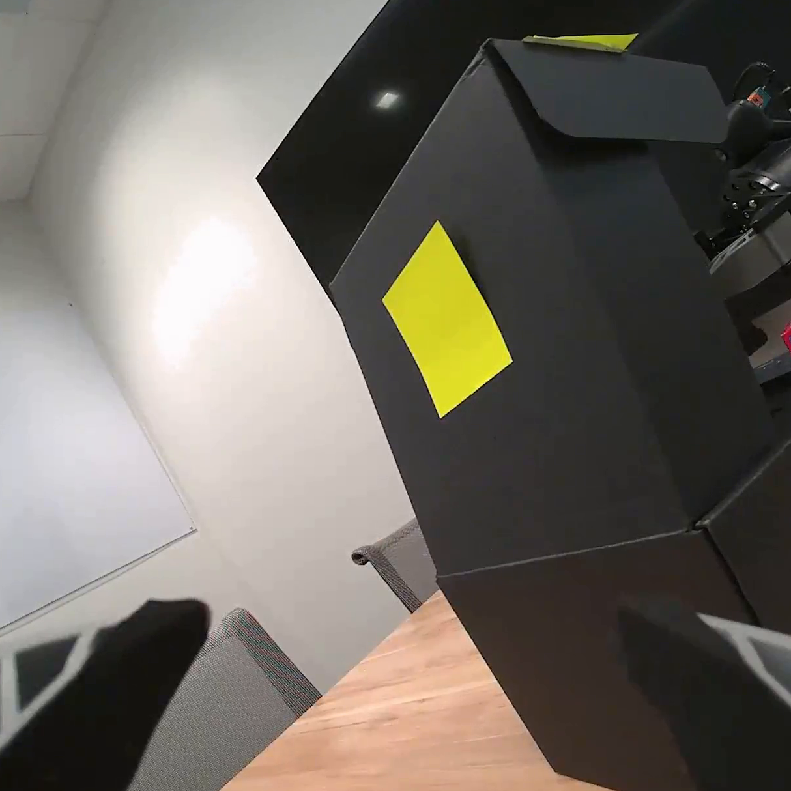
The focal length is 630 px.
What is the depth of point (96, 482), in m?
2.53
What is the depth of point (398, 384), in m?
0.37
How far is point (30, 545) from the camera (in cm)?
226.8
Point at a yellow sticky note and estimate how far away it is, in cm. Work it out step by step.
Position in the image: (439, 311)
Edge pixels: (411, 257), (478, 390)
Apparent span = sqrt((478 - 411)^2 + (390 - 257)^2) = 149 px
Real span: about 7.9 cm
Depth = focal length * real span / apparent span = 630 * 7.9 / 149 = 33.4 cm
